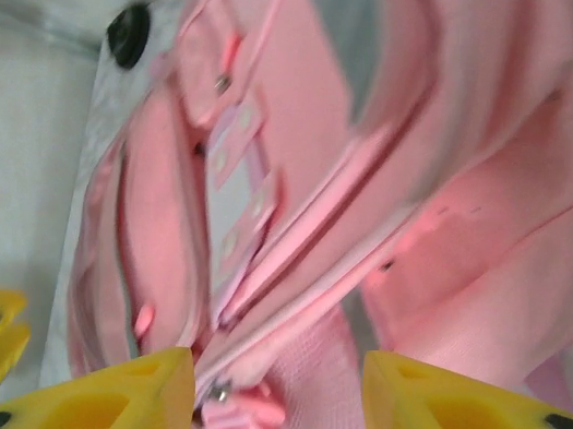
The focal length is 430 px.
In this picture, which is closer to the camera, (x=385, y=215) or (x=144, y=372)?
(x=144, y=372)

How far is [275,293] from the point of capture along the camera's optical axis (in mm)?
170

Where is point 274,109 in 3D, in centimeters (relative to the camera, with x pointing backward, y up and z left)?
(-19.5, 4.8, 0.6)

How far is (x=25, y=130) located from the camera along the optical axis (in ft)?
2.170

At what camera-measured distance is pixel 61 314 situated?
2.003ft

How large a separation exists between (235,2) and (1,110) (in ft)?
1.776

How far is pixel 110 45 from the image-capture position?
58.2 centimetres

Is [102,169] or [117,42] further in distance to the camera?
[117,42]

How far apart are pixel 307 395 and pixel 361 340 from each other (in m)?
0.048

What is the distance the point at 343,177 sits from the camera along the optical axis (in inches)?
5.43

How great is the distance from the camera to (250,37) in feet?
0.779

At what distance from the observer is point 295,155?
0.168 metres

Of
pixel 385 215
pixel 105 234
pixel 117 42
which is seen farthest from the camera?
pixel 117 42

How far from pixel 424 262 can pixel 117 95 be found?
55.0 centimetres

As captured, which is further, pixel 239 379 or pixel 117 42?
pixel 117 42

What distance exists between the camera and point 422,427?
62mm

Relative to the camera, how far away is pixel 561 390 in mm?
188

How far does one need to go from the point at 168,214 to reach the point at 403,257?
16.9cm

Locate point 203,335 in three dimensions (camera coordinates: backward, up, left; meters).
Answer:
(-0.229, -0.064, 0.044)

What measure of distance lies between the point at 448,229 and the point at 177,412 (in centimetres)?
10.5

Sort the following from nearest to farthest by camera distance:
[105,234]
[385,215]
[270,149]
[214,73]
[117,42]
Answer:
[385,215]
[270,149]
[214,73]
[105,234]
[117,42]

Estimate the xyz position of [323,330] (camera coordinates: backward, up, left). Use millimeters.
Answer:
(-188, -50, -16)

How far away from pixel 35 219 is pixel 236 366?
61.5 centimetres
